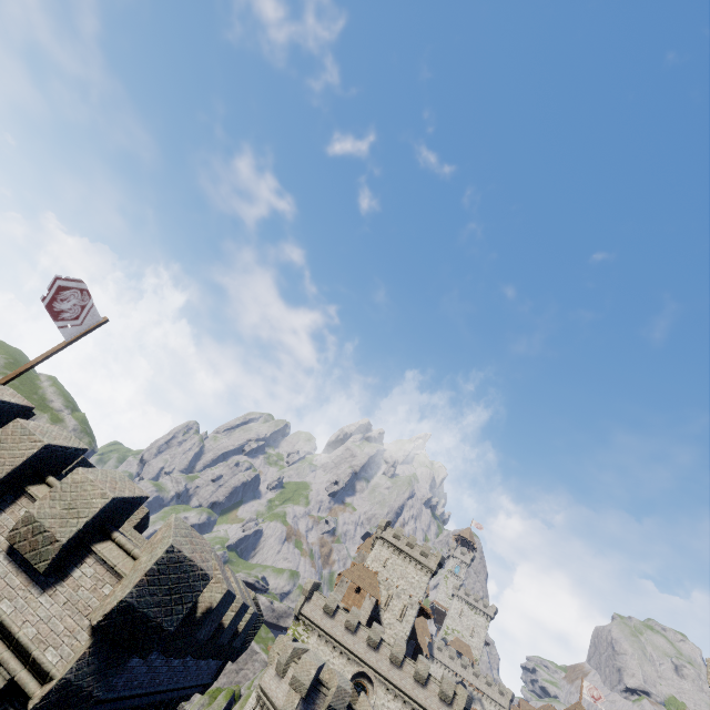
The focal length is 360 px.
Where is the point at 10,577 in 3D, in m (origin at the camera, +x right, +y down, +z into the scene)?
(-7.32, 4.73, 7.54)

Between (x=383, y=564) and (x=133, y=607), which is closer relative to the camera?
(x=133, y=607)

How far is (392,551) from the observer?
193ft

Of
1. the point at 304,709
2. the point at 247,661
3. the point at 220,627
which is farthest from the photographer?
the point at 247,661

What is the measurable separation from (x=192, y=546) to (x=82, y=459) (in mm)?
12321

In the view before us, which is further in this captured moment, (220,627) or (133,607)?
(220,627)

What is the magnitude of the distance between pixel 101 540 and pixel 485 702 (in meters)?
108

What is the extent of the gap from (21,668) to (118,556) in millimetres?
2138

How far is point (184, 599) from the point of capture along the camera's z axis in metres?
7.69

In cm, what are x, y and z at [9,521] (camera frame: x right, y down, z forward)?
(-800, 387, 822)

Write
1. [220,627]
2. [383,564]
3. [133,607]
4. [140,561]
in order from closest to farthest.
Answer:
[133,607]
[140,561]
[220,627]
[383,564]

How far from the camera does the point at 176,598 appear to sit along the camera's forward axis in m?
7.60

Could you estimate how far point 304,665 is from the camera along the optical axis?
24.3m

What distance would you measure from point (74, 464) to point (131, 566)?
38.9 feet

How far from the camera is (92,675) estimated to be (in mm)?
6781

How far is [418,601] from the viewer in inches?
2148

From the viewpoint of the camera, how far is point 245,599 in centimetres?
1230

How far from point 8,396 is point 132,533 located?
990cm

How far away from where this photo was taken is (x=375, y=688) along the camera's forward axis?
38812 mm

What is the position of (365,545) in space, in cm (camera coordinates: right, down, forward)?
(211, 3802, 7094)

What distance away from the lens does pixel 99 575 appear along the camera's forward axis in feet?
25.2

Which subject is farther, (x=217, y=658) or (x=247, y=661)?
(x=247, y=661)

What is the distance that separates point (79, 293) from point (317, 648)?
46.0 meters
